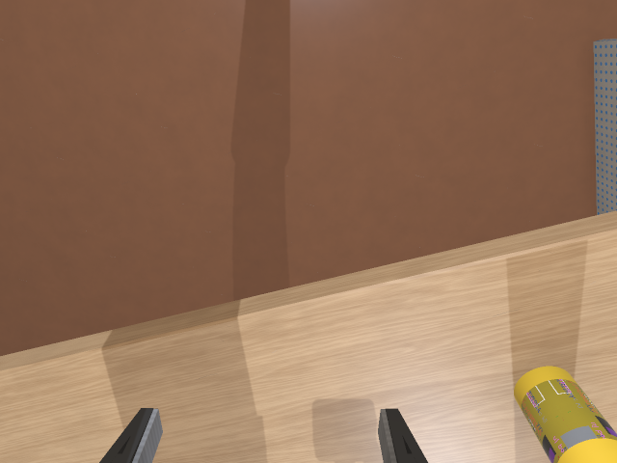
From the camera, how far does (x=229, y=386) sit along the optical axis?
1.179 feet

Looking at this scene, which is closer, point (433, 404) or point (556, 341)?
point (556, 341)

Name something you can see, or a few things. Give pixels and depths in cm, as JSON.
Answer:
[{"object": "bottle", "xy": [564, 418], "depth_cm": 29.7}]

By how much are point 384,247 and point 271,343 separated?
980mm

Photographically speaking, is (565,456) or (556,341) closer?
(565,456)

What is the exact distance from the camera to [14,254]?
132.7cm

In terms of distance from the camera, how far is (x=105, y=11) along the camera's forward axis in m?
1.045

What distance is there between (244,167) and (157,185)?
0.269 metres

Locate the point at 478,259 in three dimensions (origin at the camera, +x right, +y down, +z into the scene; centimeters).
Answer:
(12.7, 2.1, 30.8)

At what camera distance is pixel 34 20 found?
1058 mm

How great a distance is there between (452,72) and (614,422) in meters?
0.931

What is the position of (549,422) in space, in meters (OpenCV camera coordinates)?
(0.178, 0.141, 0.304)

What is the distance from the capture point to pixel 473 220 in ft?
4.066

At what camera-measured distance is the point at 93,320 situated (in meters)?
1.421

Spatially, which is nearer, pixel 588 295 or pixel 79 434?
pixel 588 295

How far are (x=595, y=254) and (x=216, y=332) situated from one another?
29.5cm

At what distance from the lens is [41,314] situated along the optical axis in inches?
55.80

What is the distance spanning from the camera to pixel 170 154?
3.891ft
